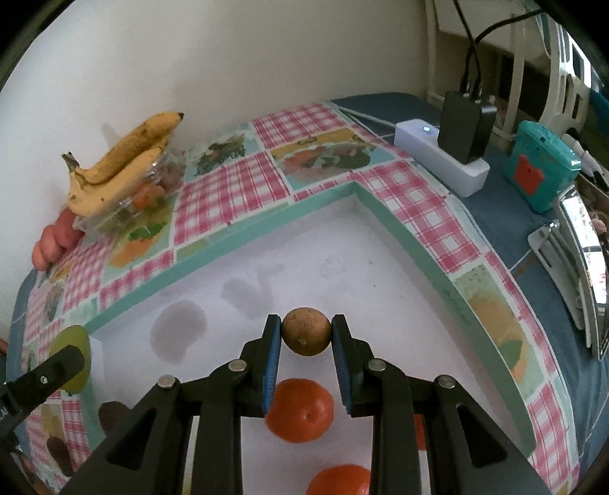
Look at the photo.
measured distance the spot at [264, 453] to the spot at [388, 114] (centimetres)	43.2
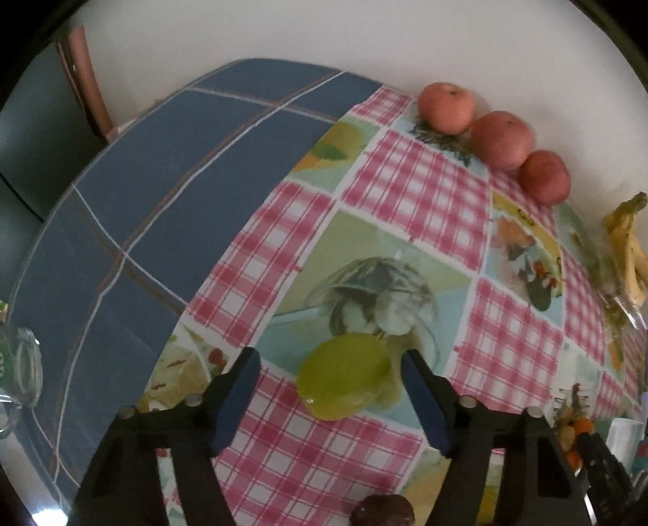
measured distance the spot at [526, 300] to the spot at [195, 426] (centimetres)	23.9
